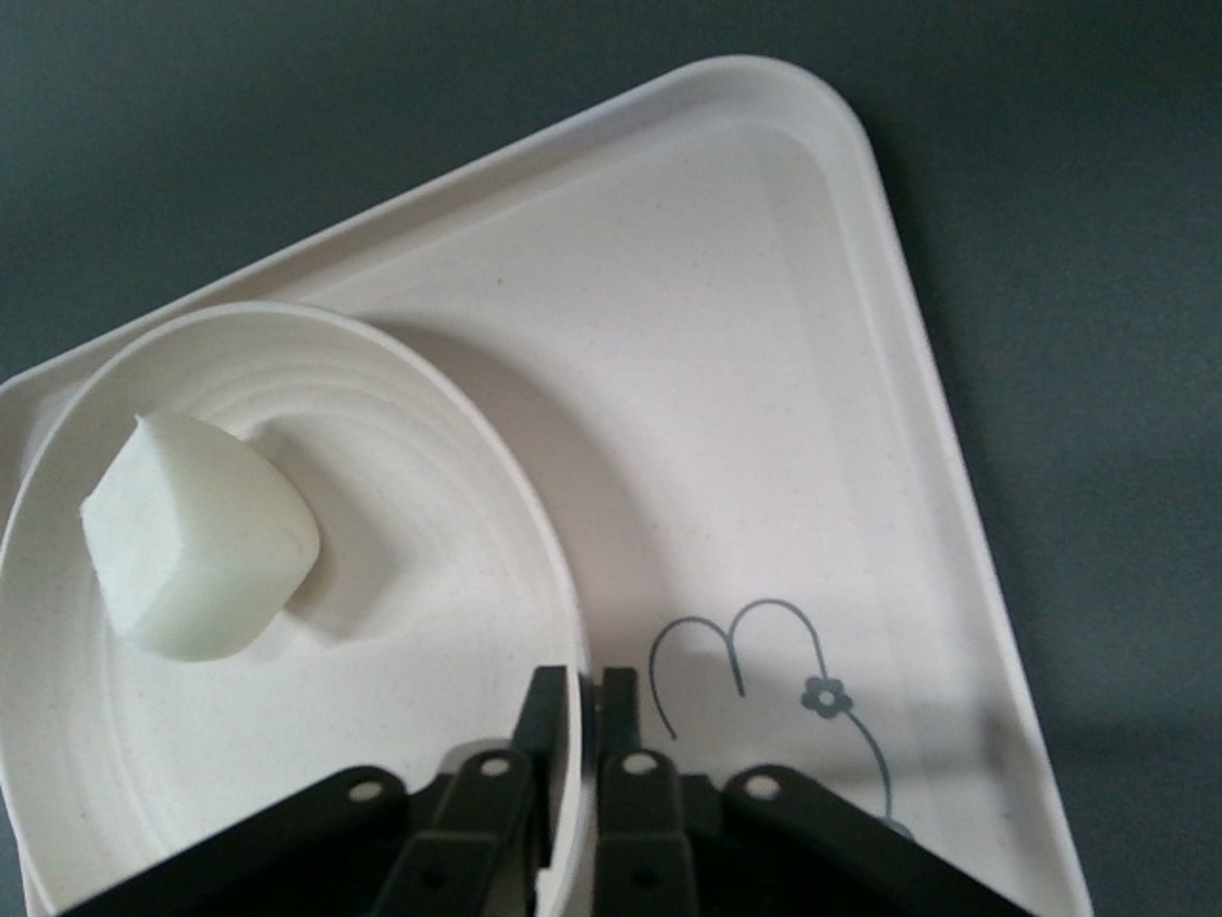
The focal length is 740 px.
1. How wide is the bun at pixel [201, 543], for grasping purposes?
I'd estimate 0.052 metres.
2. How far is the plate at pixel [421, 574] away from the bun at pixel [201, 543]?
Just about 0.052 metres.
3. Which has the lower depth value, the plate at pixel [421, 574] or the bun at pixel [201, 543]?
Should be the bun.
